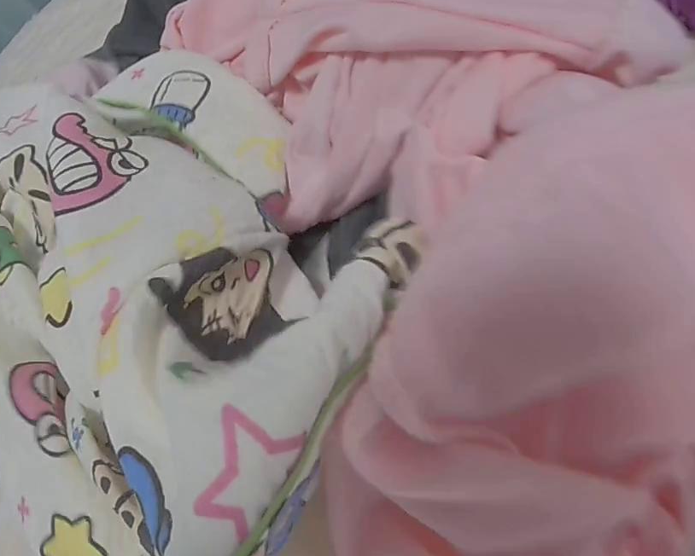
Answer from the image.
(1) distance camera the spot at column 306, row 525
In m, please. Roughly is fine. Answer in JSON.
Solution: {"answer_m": 0.14}
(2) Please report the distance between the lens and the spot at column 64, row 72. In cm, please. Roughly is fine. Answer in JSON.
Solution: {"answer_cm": 25}
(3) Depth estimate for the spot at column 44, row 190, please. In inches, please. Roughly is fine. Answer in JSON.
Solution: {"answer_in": 5}
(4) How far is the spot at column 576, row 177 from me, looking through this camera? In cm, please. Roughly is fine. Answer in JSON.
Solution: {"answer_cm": 9}
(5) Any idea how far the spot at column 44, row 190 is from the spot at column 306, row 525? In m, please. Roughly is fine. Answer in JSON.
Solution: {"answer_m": 0.15}
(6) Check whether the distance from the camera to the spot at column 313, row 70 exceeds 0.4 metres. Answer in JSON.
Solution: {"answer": false}
